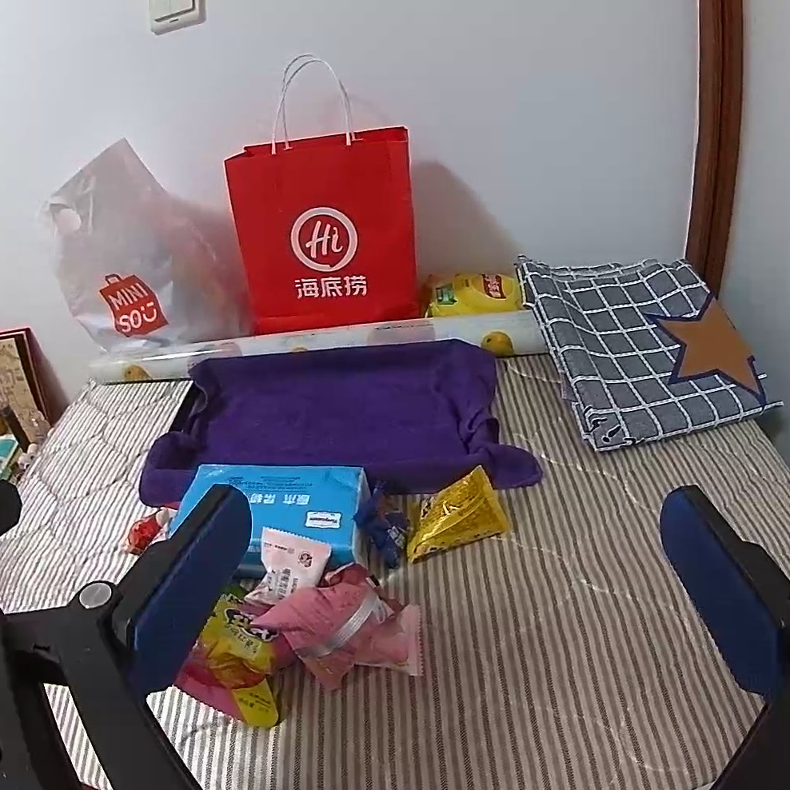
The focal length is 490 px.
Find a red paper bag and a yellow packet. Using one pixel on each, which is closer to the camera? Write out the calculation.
Red paper bag: pixel (321, 209), depth ≈ 56.2 cm
Yellow packet: pixel (467, 512), depth ≈ 37.6 cm
Compare the depths: 37.6 < 56.2
Closer to the camera: yellow packet
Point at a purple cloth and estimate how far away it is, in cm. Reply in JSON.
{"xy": [405, 415], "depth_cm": 53.1}
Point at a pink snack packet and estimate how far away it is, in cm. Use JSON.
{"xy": [338, 624], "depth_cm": 26.9}
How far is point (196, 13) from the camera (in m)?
0.506
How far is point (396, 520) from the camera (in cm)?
38.4
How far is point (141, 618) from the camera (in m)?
0.061
